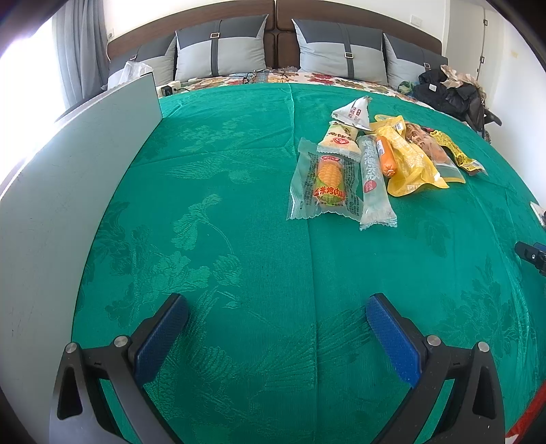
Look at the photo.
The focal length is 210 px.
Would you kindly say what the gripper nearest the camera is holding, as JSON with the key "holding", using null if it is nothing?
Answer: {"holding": null}
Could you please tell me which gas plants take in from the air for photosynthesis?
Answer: Carbon dioxide
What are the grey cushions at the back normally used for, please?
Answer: Resting or leaning against
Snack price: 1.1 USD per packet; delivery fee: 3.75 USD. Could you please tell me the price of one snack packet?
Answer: 1.1 USD per packet
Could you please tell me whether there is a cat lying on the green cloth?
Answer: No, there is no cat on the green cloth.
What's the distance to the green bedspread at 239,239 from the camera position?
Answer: About 0.139 metres
